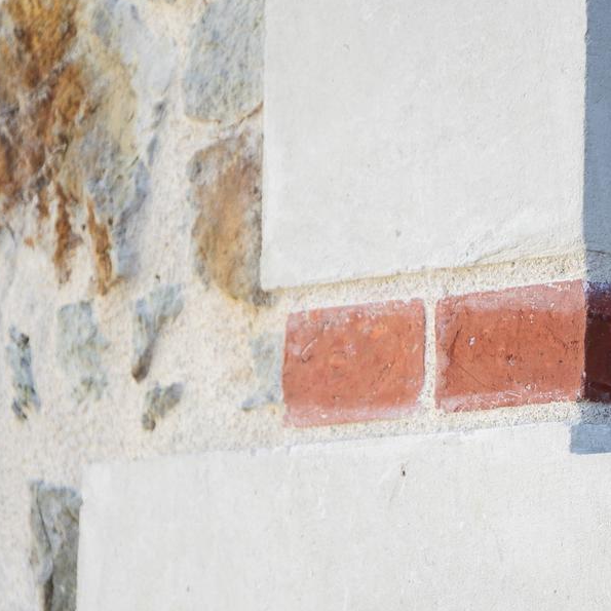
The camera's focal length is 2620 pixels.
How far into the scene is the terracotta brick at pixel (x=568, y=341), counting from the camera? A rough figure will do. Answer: 174 centimeters.
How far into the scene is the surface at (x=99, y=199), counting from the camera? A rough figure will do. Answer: 204 centimeters.
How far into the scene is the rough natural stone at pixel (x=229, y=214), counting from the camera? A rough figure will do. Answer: 196 centimeters.
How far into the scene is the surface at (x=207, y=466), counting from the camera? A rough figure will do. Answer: 187 centimeters.
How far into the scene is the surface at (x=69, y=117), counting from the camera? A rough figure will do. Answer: 207 centimeters.
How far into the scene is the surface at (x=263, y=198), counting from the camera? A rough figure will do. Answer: 191 centimeters.
